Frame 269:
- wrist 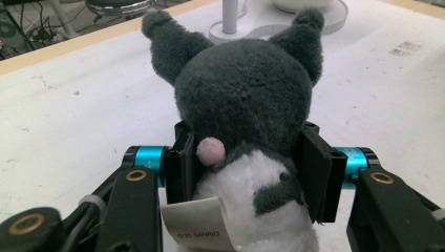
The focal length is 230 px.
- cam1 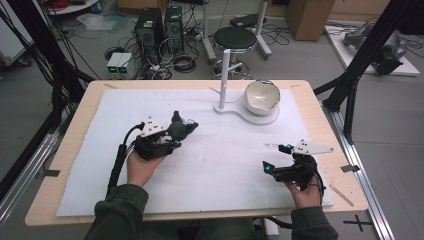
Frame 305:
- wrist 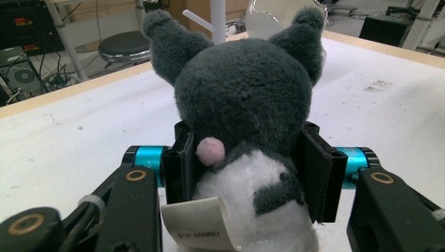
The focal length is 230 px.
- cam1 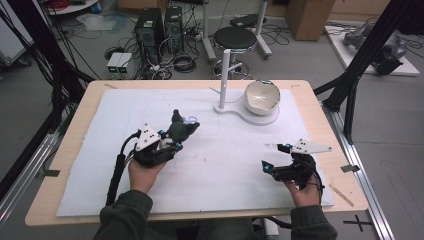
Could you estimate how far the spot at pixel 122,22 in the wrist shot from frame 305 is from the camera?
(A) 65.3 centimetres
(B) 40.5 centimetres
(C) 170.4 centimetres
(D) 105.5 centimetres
(C)
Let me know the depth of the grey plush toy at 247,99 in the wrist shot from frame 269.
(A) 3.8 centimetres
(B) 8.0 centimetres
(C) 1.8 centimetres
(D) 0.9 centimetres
(B)
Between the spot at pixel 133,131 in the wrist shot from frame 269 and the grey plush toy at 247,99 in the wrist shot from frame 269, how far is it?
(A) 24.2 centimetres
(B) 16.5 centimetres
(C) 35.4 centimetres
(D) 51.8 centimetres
(B)
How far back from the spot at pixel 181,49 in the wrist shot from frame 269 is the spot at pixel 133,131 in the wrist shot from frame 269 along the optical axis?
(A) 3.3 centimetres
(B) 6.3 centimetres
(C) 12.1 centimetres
(C)
